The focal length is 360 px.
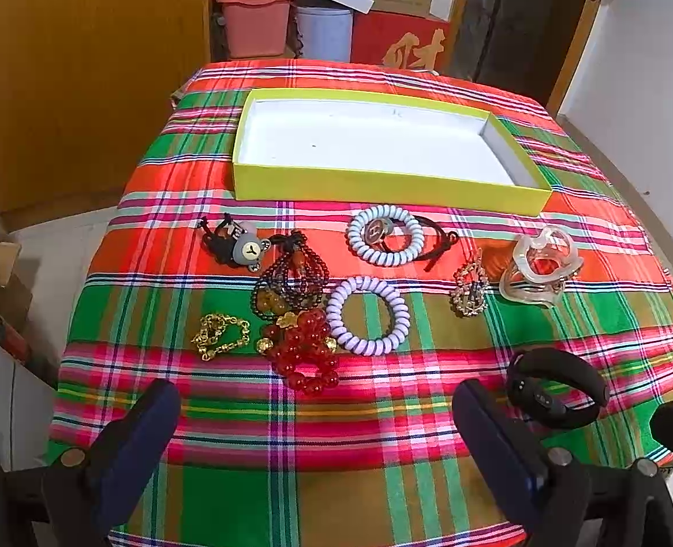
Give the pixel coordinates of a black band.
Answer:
[556,389]

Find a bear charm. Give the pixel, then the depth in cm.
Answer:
[244,247], 21.3 cm

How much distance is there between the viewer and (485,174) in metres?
0.332

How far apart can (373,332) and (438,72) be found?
1389mm

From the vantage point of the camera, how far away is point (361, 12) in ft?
2.973

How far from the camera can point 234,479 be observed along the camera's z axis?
0.484 ft

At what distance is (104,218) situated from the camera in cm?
89.2

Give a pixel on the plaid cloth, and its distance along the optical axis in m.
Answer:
[322,455], 0.161 m

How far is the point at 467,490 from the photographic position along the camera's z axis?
0.496ft

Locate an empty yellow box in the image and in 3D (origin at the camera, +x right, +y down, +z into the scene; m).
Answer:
[380,184], at (0.033, -0.067, 0.262)

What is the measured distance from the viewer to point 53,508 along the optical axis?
42mm

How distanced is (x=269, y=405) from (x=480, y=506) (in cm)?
12.6

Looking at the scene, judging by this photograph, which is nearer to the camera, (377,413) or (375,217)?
(377,413)

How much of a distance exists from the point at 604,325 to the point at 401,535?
234 mm

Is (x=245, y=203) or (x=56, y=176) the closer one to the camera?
(x=245, y=203)

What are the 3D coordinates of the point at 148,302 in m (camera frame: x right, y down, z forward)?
(-0.118, 0.018, 0.201)

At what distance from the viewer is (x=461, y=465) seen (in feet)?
0.528

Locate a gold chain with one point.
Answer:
[219, 335]

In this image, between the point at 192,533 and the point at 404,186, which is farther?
the point at 404,186

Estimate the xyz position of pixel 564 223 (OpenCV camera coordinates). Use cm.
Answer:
(23.3, -5.2, 30.6)

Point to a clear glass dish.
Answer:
[539,268]

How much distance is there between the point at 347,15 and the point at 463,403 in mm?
1175

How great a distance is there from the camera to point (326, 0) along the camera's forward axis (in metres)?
0.854
